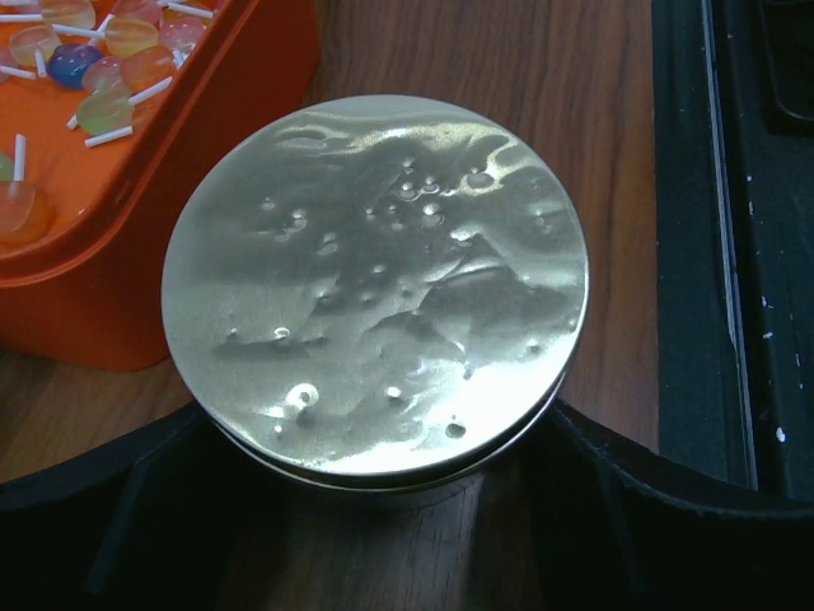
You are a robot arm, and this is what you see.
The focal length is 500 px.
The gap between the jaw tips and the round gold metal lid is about 65 millimeters.
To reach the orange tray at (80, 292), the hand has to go left.
